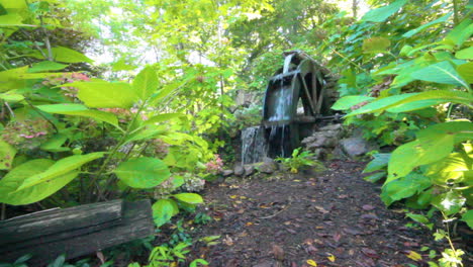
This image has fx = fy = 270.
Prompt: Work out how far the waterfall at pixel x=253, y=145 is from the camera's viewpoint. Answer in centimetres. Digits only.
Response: 470.2

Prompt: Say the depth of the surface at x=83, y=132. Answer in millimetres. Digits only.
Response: 1193

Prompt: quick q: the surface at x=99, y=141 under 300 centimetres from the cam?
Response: Yes.

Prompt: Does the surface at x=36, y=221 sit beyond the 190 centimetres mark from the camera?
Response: No.

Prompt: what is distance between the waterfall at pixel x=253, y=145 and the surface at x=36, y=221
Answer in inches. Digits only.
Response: 147.7

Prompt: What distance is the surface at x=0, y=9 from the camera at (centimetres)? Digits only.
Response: 110.0

